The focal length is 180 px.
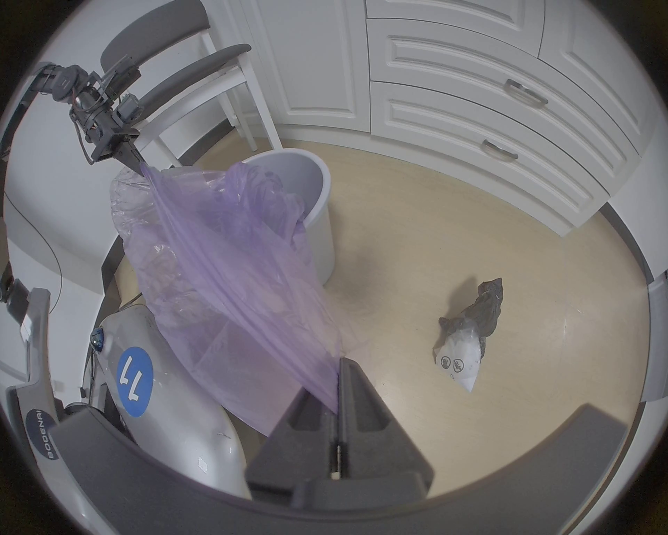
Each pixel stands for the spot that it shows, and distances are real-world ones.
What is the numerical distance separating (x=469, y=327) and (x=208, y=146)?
1.460m

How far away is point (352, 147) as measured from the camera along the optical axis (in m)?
0.613

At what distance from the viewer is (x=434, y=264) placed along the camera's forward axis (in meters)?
0.402

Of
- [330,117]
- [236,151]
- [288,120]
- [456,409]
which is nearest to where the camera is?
[456,409]

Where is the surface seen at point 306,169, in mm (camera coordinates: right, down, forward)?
(-46, -167, 281)

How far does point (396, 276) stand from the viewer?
0.405m

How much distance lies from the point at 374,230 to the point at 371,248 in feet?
0.181

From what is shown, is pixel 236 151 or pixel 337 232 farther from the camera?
pixel 236 151

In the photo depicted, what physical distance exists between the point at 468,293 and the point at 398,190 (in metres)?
0.352

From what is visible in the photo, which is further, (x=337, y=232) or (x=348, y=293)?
(x=337, y=232)

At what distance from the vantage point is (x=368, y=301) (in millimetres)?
391

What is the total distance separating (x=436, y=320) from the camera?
0.353 metres

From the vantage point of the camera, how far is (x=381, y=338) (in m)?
0.357

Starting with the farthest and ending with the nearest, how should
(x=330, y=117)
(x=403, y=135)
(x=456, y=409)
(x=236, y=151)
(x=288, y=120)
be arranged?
(x=236, y=151), (x=288, y=120), (x=330, y=117), (x=403, y=135), (x=456, y=409)

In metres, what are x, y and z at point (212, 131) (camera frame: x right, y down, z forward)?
(-0.749, -0.842, 0.806)

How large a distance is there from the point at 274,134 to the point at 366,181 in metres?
0.313

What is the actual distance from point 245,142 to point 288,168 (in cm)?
78.7

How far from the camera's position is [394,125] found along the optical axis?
1.489 ft

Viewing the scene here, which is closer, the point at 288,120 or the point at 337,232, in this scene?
the point at 337,232

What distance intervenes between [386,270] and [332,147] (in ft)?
1.826

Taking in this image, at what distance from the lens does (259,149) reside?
726 millimetres

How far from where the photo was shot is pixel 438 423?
0.268 meters

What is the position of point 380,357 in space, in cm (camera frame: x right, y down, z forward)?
(9.5, 18.2, 34.1)
